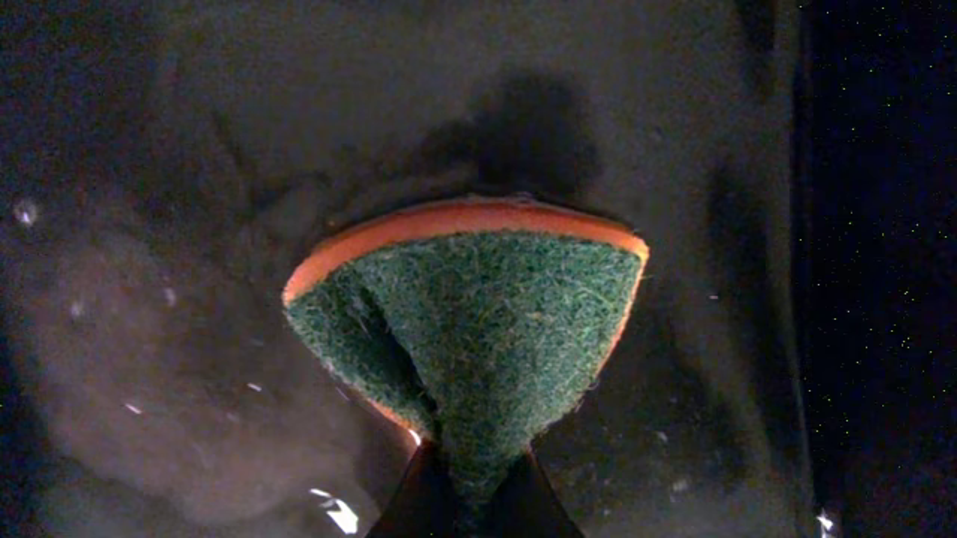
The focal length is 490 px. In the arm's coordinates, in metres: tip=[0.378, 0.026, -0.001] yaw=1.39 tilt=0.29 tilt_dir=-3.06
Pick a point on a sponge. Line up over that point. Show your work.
Sponge: pixel (479, 320)
Where the gripper would land: (475, 434)
Error right in the image: about 0.001 m
Error up in the image: about 0.028 m
Image right, in the arm's axes = (cos(yaw), sin(yaw)) = (cos(1.39), sin(1.39)) = (0.180, 0.984)
Image up, in the arm's axes = (-sin(yaw), cos(yaw)) = (-0.984, 0.180)
Move = error right * image right + error up * image up = 0.001 * (0.180, 0.984) + 0.028 * (-0.984, 0.180) = (-0.027, 0.006) m
Goal = tip + move = (0.378, 0.026) + (-0.027, 0.006) = (0.351, 0.032) m
Length of the move = sqrt((-0.027)^2 + 0.006^2) = 0.028 m
Lined up already (within 0.02 m)? 0.028 >= 0.02, so no
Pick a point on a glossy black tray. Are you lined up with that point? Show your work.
Glossy black tray: pixel (181, 180)
Where the gripper would land: (475, 434)
Error right in the image: about -0.055 m
Error up in the image: about 0.050 m
Image right, in the arm's axes = (cos(yaw), sin(yaw)) = (cos(1.39), sin(1.39)) = (0.180, 0.984)
Image up, in the arm's axes = (-sin(yaw), cos(yaw)) = (-0.984, 0.180)
Move = error right * image right + error up * image up = -0.055 * (0.180, 0.984) + 0.050 * (-0.984, 0.180) = (-0.059, -0.045) m
Goal = tip + move = (0.378, 0.026) + (-0.059, -0.045) = (0.319, -0.019) m
Length of the move = sqrt((-0.059)^2 + (-0.045)^2) = 0.074 m
Lined up (within 0.02 m)? 0.074 >= 0.02, so no
